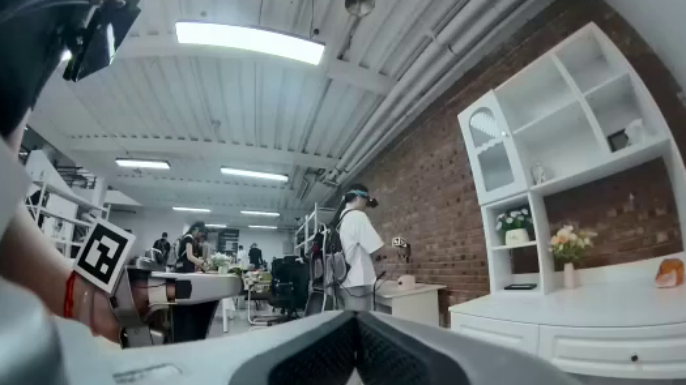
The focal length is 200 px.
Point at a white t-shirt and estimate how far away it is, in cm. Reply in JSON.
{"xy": [359, 238], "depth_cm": 128.6}
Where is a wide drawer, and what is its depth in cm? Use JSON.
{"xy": [505, 333], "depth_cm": 53.3}
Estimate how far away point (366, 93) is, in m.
2.177
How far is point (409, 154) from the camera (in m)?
2.188
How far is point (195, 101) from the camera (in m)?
1.917
